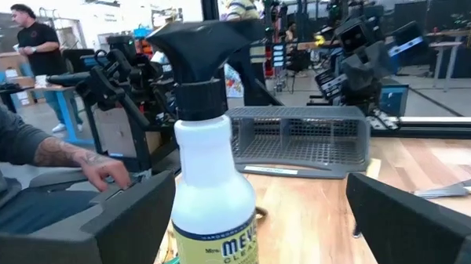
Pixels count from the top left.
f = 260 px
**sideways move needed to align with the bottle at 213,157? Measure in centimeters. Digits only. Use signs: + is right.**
-2.7

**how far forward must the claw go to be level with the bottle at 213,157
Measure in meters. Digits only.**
0.055

